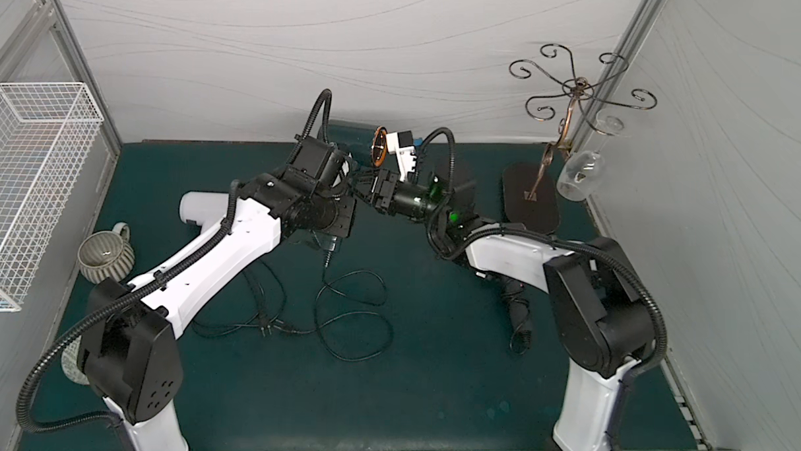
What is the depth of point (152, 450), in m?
0.576
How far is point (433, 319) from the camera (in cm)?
93.2
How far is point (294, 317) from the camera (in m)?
0.937
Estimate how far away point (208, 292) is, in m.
0.518
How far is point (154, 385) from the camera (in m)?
0.466
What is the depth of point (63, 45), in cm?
100.5
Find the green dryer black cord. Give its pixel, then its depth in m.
(317, 311), 0.946 m
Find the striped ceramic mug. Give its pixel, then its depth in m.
(103, 257), 1.019 m
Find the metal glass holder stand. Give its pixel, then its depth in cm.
(582, 96), 88.5 cm
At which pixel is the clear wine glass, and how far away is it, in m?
(580, 172), 0.880 m
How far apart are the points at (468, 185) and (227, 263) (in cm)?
38.2
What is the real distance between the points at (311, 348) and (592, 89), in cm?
71.1
